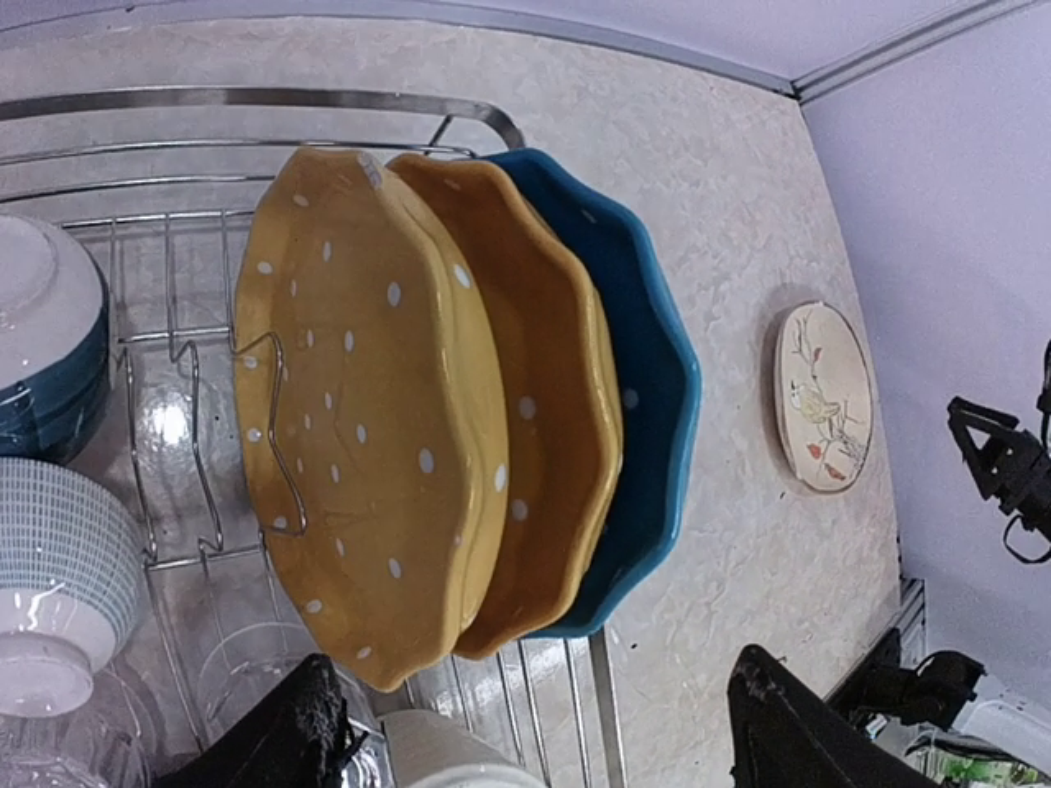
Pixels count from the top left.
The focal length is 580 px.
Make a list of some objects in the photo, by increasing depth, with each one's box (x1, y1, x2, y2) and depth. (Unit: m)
blue and white bowl: [0, 215, 110, 463], 0.150 m
blue scalloped plate: [489, 149, 701, 637], 0.167 m
yellow polka dot plate: [389, 154, 622, 658], 0.168 m
yellow polka dot plate: [235, 149, 509, 691], 0.168 m
white cup: [381, 709, 544, 788], 0.225 m
clear drinking glass: [197, 622, 392, 788], 0.264 m
metal dish rack: [0, 87, 627, 788], 0.264 m
white decorated plate: [775, 302, 874, 492], 0.551 m

